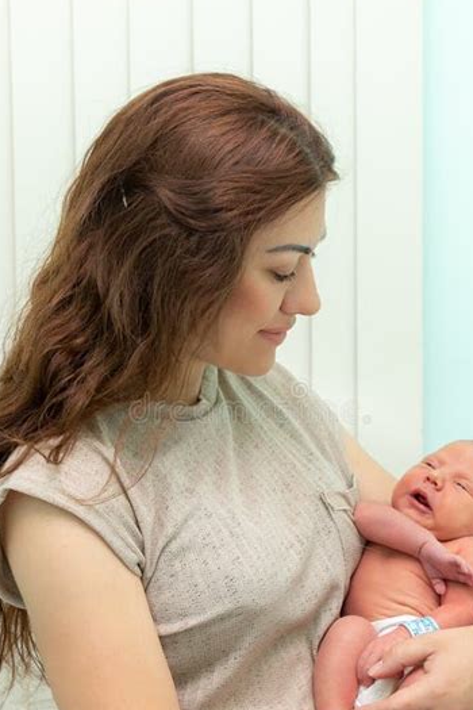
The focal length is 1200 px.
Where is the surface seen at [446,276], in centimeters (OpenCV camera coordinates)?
(40, -15, 230)

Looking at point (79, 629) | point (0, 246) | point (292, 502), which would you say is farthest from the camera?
point (0, 246)

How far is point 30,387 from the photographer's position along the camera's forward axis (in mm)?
1393

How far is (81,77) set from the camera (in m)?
2.10

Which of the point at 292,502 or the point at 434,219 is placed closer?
the point at 292,502

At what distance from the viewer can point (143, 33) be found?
2113 mm

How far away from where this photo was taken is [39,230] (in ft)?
6.84

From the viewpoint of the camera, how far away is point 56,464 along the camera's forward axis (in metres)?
1.32

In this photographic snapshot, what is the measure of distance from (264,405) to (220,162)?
0.41 m

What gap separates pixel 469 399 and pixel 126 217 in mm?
1122

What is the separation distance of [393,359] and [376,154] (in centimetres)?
37

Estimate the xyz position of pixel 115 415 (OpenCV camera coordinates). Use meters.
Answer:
(-0.14, 0.07, 1.42)

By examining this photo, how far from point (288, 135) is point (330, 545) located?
1.70ft

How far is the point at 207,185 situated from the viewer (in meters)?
1.35

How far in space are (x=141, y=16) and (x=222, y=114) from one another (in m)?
0.80

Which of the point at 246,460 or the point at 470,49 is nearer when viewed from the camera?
the point at 246,460

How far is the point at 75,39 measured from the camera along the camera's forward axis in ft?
6.88

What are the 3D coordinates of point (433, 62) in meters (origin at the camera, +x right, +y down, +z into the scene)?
(0.37, -0.55, 2.28)

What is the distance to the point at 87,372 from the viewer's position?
1.37 metres

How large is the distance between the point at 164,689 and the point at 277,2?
52.5 inches

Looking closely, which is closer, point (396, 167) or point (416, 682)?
point (416, 682)

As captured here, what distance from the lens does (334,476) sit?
1636mm

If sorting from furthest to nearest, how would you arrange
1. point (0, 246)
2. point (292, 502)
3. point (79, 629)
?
point (0, 246)
point (292, 502)
point (79, 629)
